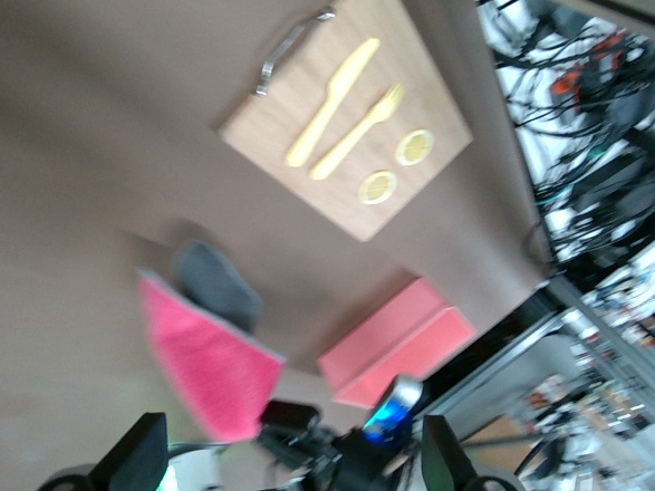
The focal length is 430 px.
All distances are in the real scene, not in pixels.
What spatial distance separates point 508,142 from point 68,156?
2.324 feet

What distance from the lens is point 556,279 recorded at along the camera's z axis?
4.886 feet

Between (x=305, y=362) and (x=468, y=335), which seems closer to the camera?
(x=305, y=362)

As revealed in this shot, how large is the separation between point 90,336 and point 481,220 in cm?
77.9

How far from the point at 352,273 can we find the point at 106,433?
549 millimetres

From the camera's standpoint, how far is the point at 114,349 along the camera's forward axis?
648mm

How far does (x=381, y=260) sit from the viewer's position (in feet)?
2.79

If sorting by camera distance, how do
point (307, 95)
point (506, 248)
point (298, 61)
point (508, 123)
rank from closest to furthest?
point (298, 61) < point (307, 95) < point (508, 123) < point (506, 248)

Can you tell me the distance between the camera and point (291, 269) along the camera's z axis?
725 mm

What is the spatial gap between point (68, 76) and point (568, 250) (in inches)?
54.74

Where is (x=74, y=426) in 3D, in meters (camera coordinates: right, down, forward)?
(-0.437, 0.313, 0.727)

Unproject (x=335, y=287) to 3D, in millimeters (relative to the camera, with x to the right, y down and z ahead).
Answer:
(15, 81, 829)

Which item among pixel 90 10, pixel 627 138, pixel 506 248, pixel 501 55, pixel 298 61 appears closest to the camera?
pixel 90 10

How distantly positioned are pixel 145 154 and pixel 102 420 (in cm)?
54.2

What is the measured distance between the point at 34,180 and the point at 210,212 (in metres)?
0.20

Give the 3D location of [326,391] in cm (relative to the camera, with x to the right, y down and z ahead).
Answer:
(-0.3, 39.3, 115.3)

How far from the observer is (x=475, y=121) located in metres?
0.71

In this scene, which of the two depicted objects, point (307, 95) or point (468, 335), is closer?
point (307, 95)

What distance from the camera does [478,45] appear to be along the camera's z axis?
0.61 m

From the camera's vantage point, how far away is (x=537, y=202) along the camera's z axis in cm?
102.9

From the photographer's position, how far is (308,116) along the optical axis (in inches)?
20.99

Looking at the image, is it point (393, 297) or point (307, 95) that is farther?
point (393, 297)

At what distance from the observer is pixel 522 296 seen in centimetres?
144.8
